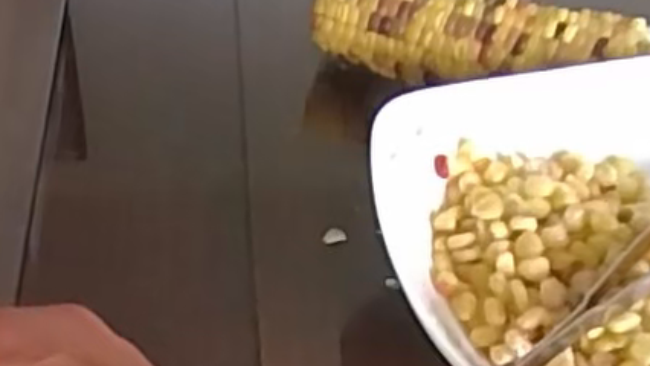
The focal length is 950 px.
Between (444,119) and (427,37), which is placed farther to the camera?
(427,37)

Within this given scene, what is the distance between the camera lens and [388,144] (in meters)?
0.353

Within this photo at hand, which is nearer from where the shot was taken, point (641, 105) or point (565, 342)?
point (565, 342)

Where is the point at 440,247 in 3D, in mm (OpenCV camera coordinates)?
(42, 24, 350)

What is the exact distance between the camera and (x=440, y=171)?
0.369 m

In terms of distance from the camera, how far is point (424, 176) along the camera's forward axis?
36.4 cm

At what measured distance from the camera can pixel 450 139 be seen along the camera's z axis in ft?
1.224

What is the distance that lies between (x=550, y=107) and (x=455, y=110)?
0.142 ft

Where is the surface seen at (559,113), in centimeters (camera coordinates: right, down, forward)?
(9.4, -2.8, 39.3)

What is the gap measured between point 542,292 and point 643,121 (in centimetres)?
10.6

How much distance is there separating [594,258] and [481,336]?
0.051 m

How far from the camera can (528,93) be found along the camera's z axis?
0.390 metres

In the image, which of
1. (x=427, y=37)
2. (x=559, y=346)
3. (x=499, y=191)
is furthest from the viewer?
(x=427, y=37)

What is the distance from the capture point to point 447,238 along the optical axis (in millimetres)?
350

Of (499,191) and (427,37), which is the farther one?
(427,37)

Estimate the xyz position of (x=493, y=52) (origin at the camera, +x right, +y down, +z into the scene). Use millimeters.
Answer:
(74, -57, 425)

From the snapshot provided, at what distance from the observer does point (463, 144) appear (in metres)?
0.376

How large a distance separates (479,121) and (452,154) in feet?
0.064

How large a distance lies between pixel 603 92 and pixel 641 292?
10.1cm

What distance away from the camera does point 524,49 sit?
42.0cm

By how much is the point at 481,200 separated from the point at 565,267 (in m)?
0.038

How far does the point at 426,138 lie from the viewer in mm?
366

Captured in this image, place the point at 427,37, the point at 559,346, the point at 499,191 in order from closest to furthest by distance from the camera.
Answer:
the point at 559,346 < the point at 499,191 < the point at 427,37
